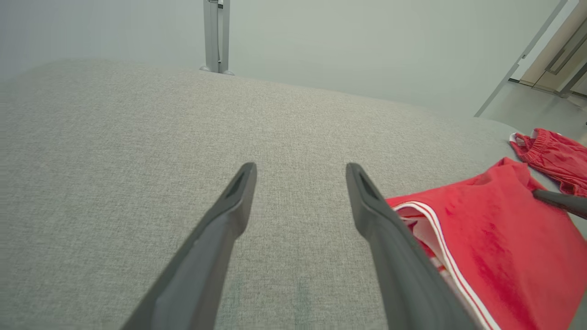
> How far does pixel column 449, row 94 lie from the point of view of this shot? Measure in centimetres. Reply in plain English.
Pixel column 449, row 94 sits 76.0 cm from the camera.
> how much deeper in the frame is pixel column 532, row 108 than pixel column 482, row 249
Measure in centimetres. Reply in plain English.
Along the optical axis, pixel column 532, row 108 is offset behind pixel column 482, row 249 by 200.6 cm.
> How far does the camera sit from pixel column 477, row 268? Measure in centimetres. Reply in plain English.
From the viewpoint of this photo, pixel column 477, row 268 is 16.5 cm away.
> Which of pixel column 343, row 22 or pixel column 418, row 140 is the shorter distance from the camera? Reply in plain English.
Measured from the camera, the closer of pixel column 343, row 22 and pixel column 418, row 140 is pixel column 418, row 140.
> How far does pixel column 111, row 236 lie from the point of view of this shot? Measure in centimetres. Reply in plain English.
The camera depth at pixel column 111, row 236 is 15.6 cm.
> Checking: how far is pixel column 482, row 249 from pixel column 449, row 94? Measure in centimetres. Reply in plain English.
The straight-line distance between pixel column 482, row 249 and pixel column 449, row 94 is 75.9 cm.
